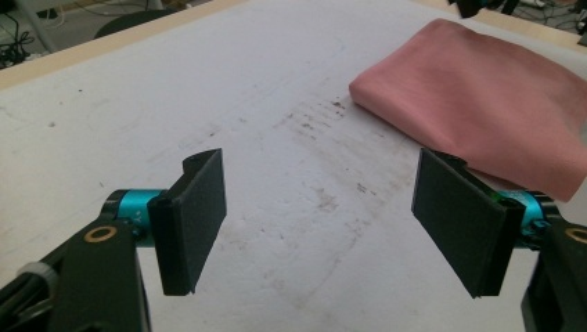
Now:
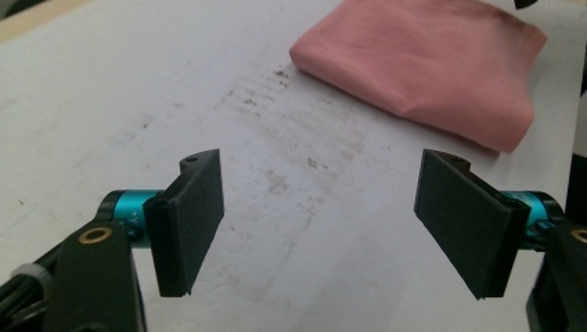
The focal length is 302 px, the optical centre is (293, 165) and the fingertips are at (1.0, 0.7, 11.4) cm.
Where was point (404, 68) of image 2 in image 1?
[457, 114]
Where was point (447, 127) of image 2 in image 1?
[497, 173]
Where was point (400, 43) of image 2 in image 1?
[455, 91]
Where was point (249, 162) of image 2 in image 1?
[302, 179]
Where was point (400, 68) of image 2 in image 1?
[453, 113]
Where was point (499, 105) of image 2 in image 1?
[552, 154]
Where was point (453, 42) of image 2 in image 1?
[507, 93]
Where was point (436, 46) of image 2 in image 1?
[490, 96]
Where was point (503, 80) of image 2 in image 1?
[555, 131]
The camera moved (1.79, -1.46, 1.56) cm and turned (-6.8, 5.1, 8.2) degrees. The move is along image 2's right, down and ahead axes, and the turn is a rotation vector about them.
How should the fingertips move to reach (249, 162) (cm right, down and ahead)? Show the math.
In image 1: (302, 179)
Lens distortion: small
With the camera's turn undone = (302, 179) rotated by (6.8, -5.1, -8.2) degrees = (274, 144)
Shift in x = 274 - 249 = 25 px
Pixels from centre = 274 - 293 = -19 px
Depth = (focal length * move right - pixels from centre * move ahead) / shift = (302 * 1.79 - (-19) * 1.56) / 25 = (540.58 - (-29.64)) / 25 = 570.22 / 25 = 22.8 cm
Right of the camera = (x - centre x) * depth / focal length = (249 - 293) * 22.8 / 302 = -3.3 cm
Down from the camera = (y - centre y) * depth / focal length = (162 - 165) * 22.8 / 302 = -0.2 cm
Offset = (right, down, depth) - fingertips = (-3.3, -0.2, 22.8) - (1.0, 0.7, 11.4) = (-4.3, -0.9, 11.4) cm
Is that point where the fingertips would close? no
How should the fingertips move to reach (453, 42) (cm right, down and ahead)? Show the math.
In image 1: (507, 93)
Lens distortion: small, but the point shifts too little to triangulate reliably
Estimated depth ≈ 25.5 cm
Right of the camera ≈ 13.6 cm
Down from the camera ≈ -10.6 cm
Offset = (right, down, depth) - fingertips = (13.6, -10.6, 25.5) - (1.0, 0.7, 11.4) = (12.6, -11.3, 14.1) cm
Is that point where the fingertips would close? no
